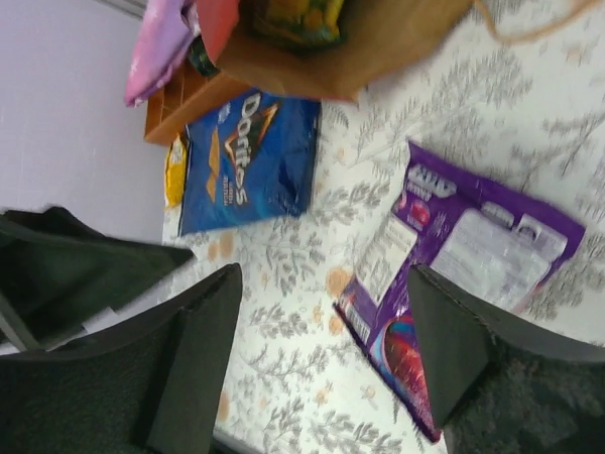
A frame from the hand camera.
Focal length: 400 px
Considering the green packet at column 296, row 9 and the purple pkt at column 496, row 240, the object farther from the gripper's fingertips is the green packet.
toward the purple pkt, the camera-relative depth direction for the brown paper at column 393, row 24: closer
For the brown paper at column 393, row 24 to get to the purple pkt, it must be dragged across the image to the right.
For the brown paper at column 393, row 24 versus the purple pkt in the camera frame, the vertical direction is up.
